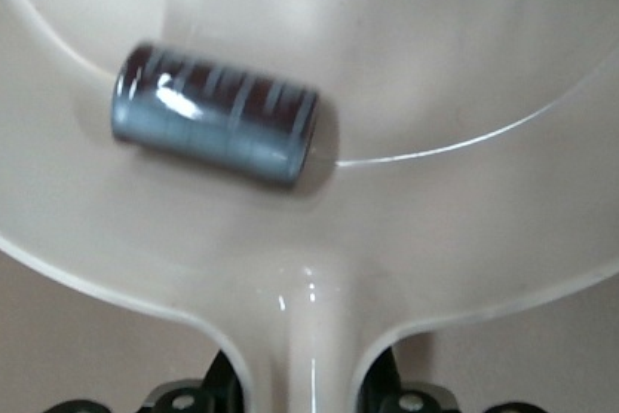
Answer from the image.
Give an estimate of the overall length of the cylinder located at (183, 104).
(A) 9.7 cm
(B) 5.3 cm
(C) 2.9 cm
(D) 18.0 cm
B
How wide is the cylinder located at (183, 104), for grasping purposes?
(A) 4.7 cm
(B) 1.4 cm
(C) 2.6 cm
C
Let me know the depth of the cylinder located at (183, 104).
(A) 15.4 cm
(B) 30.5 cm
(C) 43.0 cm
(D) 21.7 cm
A
